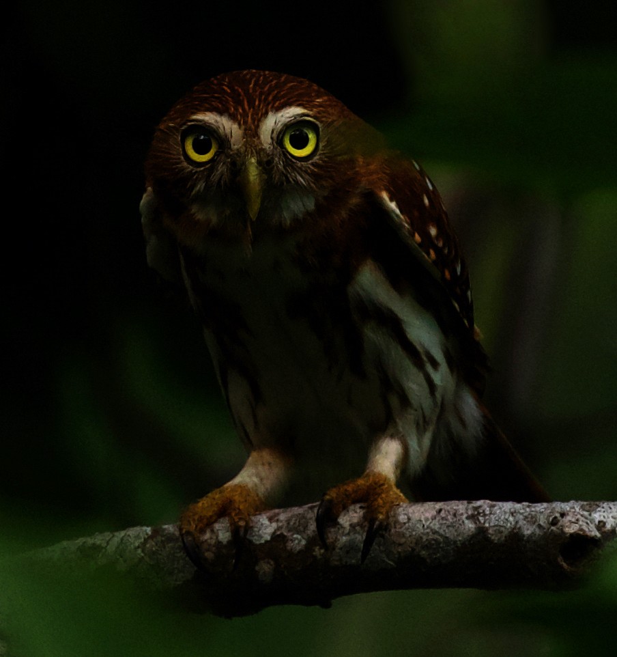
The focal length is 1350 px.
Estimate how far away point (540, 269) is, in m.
0.483
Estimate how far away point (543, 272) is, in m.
0.484
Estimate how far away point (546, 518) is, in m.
0.284
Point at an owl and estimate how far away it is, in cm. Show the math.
Location: (321, 306)
Edges: (216, 77), (410, 497)
Apparent span = √((410 - 216)² + (497 - 77)²) = 463 px
True span ≈ 12.5 cm
Distance from the camera = focal length × true span / apparent span = 1350 × 12.5 / 463 = 36.4 cm
